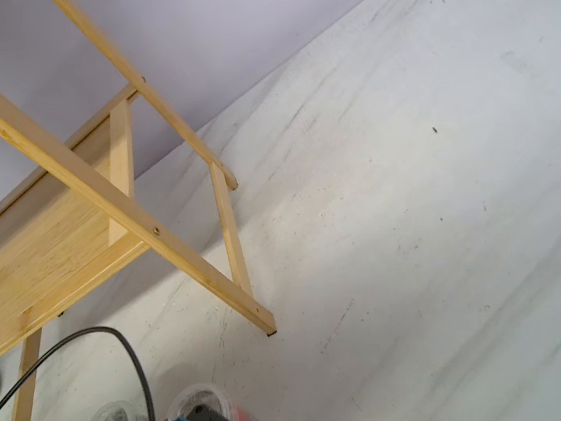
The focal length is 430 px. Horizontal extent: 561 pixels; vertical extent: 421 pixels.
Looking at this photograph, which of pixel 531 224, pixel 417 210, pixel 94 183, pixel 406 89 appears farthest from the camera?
pixel 406 89

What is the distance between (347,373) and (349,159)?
8.80 inches

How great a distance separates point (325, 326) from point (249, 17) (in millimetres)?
438

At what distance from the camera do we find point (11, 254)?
42.5 centimetres

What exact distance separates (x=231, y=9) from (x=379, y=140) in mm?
296

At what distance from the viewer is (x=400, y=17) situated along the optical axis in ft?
1.899

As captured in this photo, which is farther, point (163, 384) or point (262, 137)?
point (262, 137)

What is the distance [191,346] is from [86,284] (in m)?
0.187

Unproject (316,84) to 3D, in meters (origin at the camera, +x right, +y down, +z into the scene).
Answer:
(0.043, -0.151, 0.599)

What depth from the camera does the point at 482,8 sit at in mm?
514

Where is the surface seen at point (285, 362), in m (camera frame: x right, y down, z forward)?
(0.004, 0.135, 0.400)

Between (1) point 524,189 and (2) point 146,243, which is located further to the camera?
(1) point 524,189

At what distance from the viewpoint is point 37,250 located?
0.398 meters

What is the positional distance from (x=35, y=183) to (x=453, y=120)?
0.455m

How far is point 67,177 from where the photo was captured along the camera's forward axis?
0.818 ft

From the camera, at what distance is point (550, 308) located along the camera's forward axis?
322 millimetres

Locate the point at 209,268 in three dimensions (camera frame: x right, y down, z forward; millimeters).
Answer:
(-61, 46, 354)

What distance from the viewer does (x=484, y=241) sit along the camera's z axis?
373 millimetres

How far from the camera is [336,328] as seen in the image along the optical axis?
1.293 feet

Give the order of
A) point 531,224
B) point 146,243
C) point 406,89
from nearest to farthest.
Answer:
point 146,243
point 531,224
point 406,89

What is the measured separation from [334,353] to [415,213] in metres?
0.142

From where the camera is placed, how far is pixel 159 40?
0.630m

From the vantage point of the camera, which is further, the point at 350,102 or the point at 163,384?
the point at 350,102
